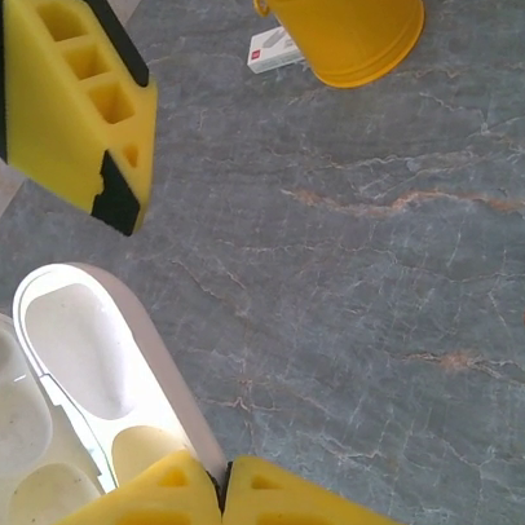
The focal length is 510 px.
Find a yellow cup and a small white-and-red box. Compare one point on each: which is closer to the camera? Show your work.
Yellow cup: at (351, 31), depth: about 34.4 cm
Small white-and-red box: at (270, 51), depth: about 43.5 cm
Compare the depths: 34.4 < 43.5
Closer: yellow cup
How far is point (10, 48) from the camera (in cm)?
12.7
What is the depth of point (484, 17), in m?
0.347
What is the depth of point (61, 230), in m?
0.566
